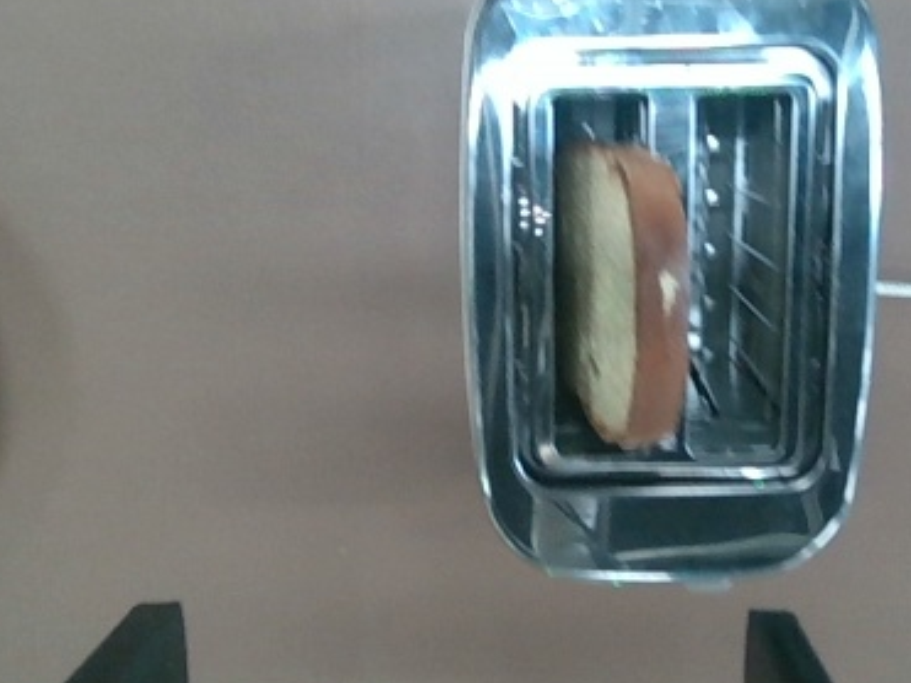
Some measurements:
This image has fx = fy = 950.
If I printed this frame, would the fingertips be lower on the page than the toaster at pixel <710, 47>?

yes

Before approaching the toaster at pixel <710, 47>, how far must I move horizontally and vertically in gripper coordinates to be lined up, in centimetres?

right 7 cm; up 12 cm

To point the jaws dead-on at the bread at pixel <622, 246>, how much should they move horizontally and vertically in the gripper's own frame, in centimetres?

right 4 cm; up 5 cm

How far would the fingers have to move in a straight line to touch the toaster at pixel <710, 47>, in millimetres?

about 239 mm

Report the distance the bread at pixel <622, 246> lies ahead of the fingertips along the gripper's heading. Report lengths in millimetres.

about 158 mm

